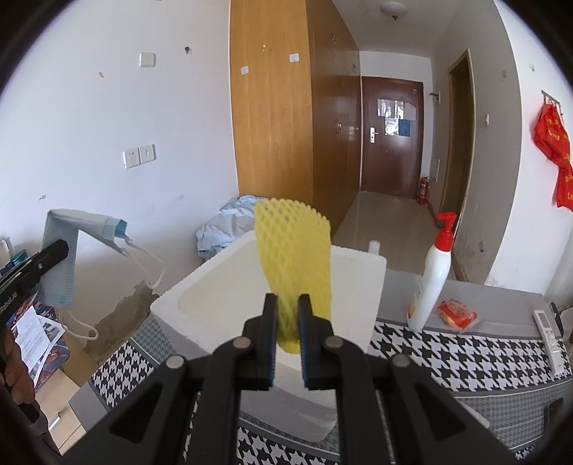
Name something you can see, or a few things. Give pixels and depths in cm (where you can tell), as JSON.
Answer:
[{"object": "yellow foam mesh sleeve", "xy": [294, 257]}, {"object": "white remote control", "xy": [548, 330]}, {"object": "open white polystyrene box", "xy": [221, 286], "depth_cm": 23.0}, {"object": "small red packet", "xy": [457, 313], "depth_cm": 29.2}, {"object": "black-and-white houndstooth tablecloth", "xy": [447, 353], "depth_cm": 24.8}]

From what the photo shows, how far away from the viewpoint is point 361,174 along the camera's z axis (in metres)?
3.479

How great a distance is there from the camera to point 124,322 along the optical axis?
860mm

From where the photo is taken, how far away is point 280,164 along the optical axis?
136.9cm

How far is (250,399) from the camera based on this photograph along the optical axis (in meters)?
0.152

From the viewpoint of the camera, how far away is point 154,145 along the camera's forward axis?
88.2 cm

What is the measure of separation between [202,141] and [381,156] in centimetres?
300.7

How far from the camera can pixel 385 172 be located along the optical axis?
3.279 m

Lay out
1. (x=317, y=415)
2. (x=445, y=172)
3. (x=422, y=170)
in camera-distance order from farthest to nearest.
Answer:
(x=422, y=170), (x=445, y=172), (x=317, y=415)

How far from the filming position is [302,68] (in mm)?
991

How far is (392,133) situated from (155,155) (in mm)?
3383

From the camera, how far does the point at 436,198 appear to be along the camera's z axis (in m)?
2.456

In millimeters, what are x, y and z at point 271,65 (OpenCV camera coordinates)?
(-96, -1119, 1046)

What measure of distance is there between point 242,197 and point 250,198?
69 mm

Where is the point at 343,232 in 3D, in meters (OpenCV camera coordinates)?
(0.604, -0.114, 2.272)

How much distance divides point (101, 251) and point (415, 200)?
3932 mm

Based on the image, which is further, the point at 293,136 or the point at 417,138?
the point at 417,138
